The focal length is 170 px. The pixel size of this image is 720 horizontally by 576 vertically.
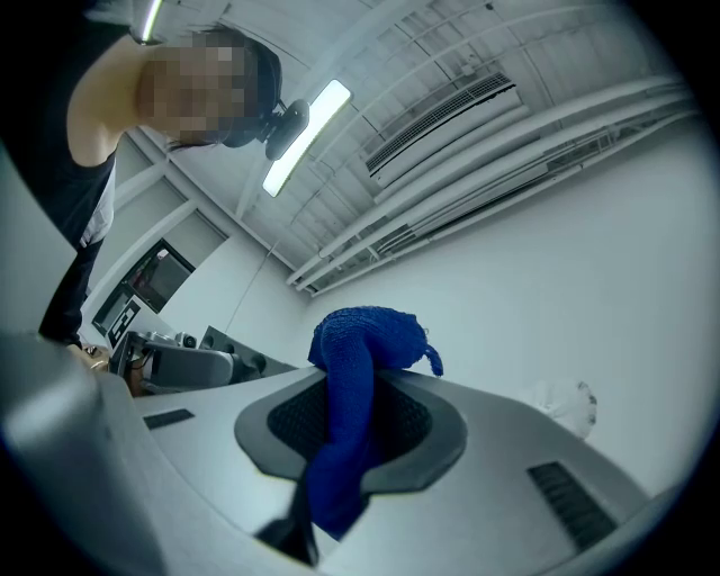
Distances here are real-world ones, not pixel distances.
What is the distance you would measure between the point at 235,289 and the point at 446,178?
2529mm

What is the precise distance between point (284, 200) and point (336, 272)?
4.065 ft

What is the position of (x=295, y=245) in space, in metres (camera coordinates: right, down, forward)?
(-0.919, -0.573, 2.388)

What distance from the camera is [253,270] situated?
216.4 cm

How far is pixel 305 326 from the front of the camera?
221.7 cm

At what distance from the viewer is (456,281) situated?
1004mm

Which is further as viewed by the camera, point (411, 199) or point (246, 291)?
point (246, 291)

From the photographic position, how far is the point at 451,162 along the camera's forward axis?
895mm

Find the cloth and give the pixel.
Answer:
(353, 383)

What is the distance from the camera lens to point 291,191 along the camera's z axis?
1.752 metres

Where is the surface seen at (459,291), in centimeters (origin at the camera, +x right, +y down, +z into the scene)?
(61.8, 4.4, 94.0)

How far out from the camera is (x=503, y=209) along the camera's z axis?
1.018 m

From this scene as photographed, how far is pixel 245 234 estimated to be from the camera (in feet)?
7.255

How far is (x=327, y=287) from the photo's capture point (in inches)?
90.60

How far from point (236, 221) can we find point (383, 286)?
2191mm

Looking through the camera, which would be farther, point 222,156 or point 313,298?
point 313,298

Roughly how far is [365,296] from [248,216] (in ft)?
6.660

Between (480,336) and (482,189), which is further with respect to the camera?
(482,189)
